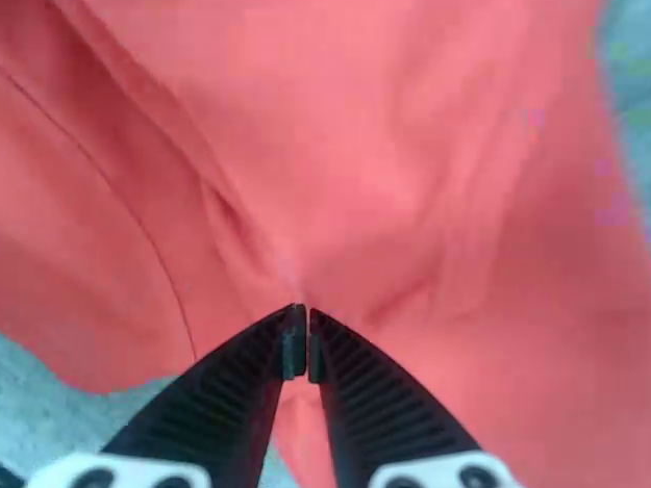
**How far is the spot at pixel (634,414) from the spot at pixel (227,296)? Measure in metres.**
0.150

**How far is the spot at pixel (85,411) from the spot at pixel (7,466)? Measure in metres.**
0.065

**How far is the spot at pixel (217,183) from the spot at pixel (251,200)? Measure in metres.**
0.011

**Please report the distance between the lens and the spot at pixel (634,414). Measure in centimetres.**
16.6

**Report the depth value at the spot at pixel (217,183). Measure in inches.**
5.3

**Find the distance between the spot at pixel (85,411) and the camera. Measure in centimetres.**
19.5

